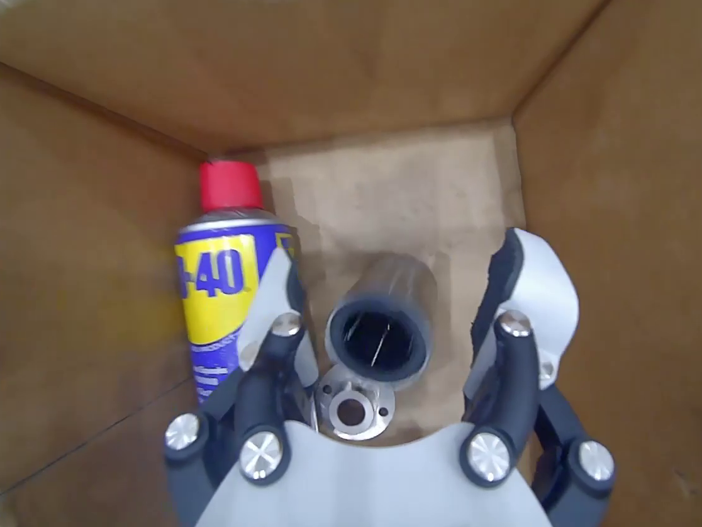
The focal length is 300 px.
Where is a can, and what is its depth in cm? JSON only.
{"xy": [224, 254], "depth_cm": 15.3}
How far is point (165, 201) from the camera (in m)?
0.162
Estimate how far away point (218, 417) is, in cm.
7.7
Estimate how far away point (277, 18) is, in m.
0.099
